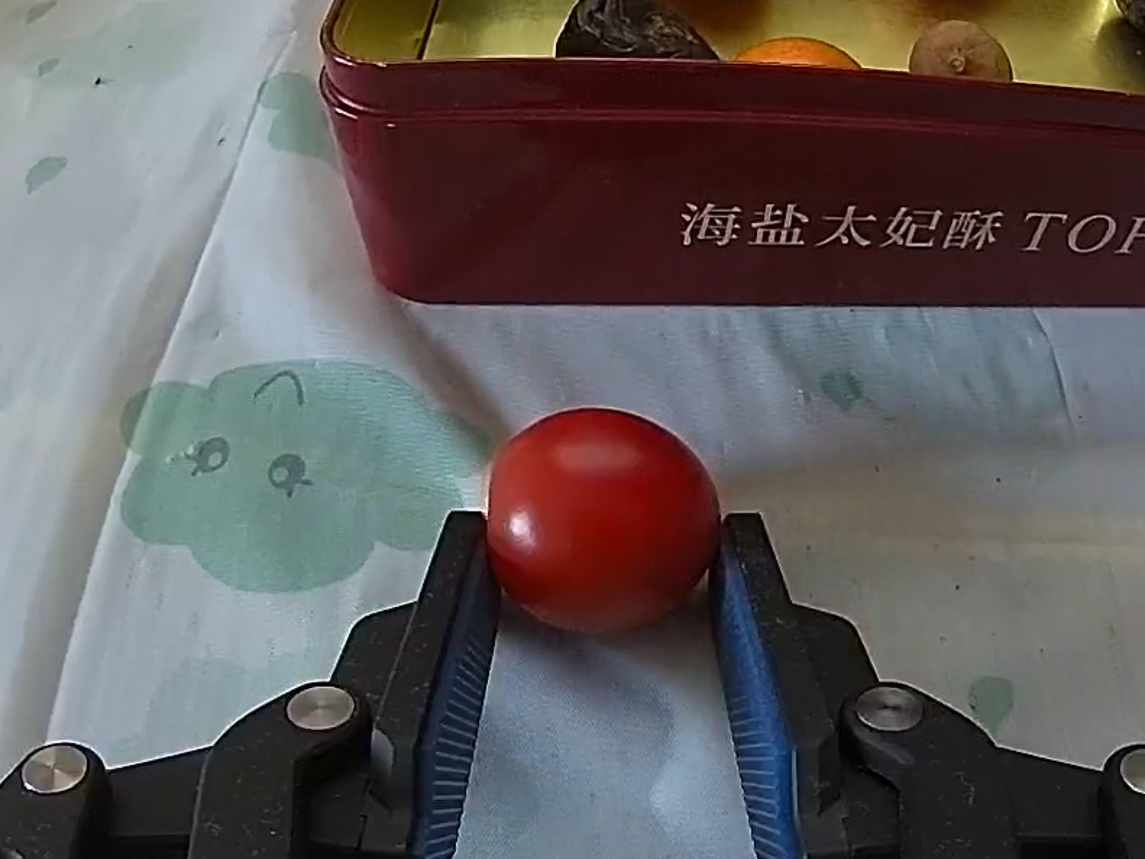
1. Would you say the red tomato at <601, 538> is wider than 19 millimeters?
Yep
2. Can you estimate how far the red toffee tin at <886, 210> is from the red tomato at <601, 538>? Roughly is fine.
7 centimeters
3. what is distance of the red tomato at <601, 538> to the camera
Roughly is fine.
11 centimeters
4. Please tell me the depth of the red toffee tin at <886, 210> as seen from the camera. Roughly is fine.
14 centimeters
